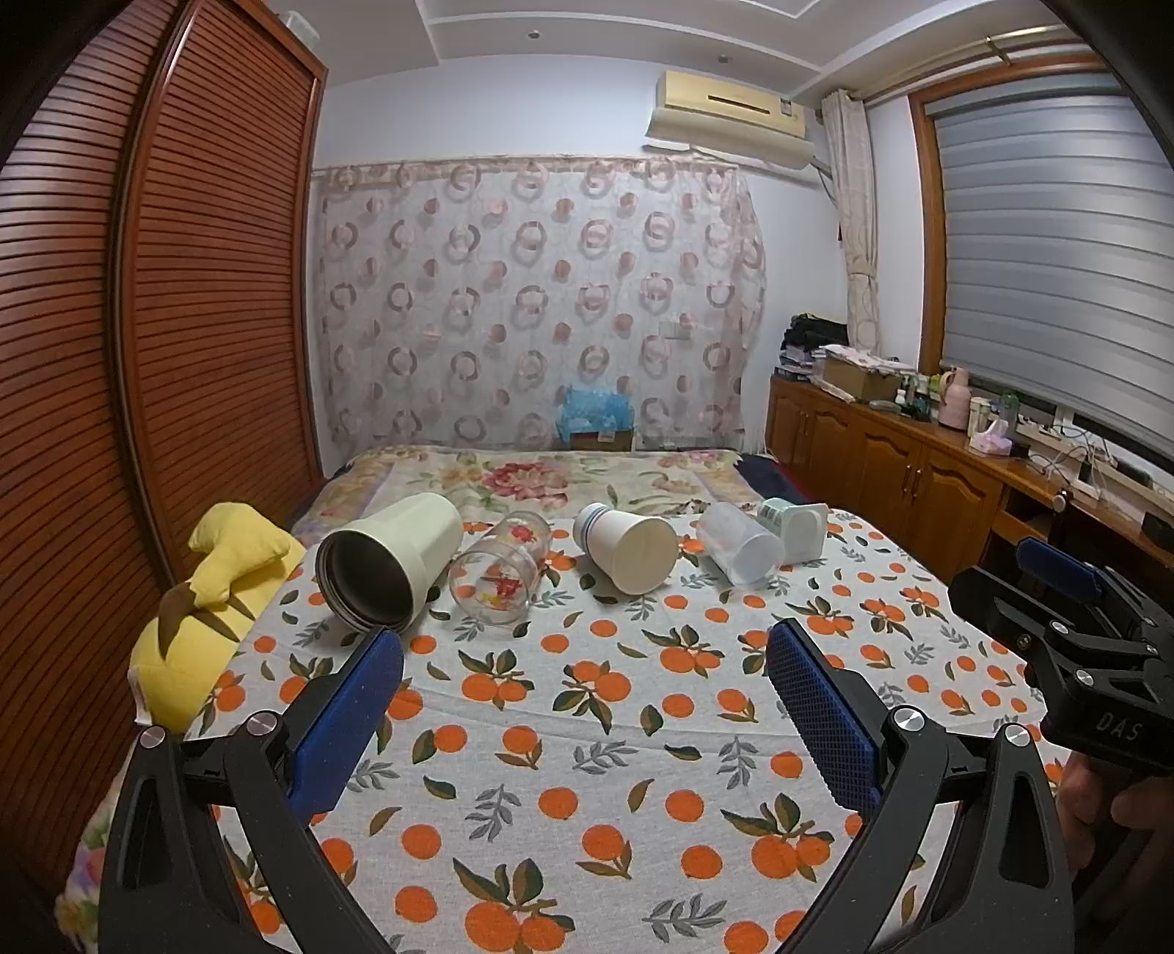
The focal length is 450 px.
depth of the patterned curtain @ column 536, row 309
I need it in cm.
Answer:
About 207 cm.
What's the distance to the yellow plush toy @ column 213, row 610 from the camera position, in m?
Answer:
The camera is 0.42 m from the yellow plush toy @ column 213, row 610.
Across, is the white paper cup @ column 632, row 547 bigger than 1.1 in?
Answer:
yes
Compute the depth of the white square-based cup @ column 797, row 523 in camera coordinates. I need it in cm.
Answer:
42 cm, roughly.
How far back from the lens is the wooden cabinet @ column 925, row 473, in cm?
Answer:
I'd say 125 cm.
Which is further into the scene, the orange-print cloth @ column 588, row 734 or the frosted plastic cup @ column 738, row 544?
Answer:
The more distant is the frosted plastic cup.
